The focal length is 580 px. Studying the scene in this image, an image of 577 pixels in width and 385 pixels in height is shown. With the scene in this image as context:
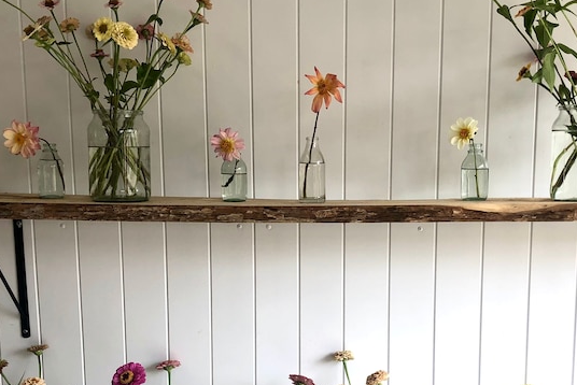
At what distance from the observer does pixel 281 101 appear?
121 cm

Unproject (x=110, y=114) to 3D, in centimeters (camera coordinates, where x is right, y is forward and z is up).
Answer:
(-34, 114, 15)

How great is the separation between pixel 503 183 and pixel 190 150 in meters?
0.66

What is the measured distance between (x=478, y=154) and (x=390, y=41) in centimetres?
30

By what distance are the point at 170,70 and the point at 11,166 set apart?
399 millimetres

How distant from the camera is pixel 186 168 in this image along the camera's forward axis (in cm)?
123

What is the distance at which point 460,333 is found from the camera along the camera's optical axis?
3.95 feet

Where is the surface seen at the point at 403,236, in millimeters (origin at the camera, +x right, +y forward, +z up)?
(243, 1204, -92)

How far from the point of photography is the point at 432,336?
3.97ft

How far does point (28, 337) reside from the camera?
4.21 feet

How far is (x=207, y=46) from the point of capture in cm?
122

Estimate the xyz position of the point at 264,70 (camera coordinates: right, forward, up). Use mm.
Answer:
(-49, 1217, 251)

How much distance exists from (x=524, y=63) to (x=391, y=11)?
0.97 ft

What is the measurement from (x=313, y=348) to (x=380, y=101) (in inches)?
21.4

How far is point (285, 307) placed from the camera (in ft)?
4.03

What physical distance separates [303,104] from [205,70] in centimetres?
21

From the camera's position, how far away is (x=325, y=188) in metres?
1.20

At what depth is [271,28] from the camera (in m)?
1.21
